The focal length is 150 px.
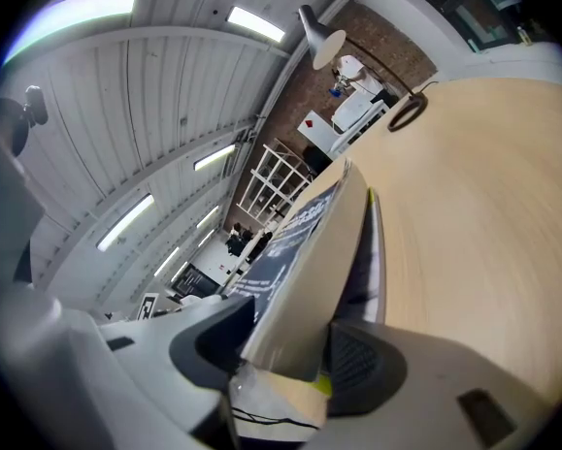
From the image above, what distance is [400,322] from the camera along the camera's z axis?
0.081 metres

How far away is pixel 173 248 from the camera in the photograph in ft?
15.830

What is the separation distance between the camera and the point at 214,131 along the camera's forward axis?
275.2cm

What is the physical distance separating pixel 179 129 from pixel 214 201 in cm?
393.2

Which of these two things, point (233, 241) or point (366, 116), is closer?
point (366, 116)

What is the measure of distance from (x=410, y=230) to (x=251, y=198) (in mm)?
5555

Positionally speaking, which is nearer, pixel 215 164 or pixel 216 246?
pixel 215 164

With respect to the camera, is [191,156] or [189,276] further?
[189,276]

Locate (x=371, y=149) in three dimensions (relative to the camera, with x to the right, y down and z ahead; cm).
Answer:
(28.6, -24.4, 39.5)

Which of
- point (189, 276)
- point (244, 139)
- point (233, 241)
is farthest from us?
point (189, 276)

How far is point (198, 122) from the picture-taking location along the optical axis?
2.175 m

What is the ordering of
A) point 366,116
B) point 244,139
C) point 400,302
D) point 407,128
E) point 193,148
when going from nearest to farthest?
point 400,302 < point 407,128 < point 366,116 < point 193,148 < point 244,139

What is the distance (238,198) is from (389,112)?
6.159m

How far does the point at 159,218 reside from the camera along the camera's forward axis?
310.4 centimetres

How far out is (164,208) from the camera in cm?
304.9

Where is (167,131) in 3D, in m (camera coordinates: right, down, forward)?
(-1.749, -1.456, 1.724)

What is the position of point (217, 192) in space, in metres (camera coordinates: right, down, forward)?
(-2.459, -1.279, 5.428)

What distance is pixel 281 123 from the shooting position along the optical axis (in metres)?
3.476

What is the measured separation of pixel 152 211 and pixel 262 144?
3.471 meters

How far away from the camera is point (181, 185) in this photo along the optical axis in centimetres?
317.5

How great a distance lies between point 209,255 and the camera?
19.656 feet

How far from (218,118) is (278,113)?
62.02 inches

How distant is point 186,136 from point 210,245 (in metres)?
4.901
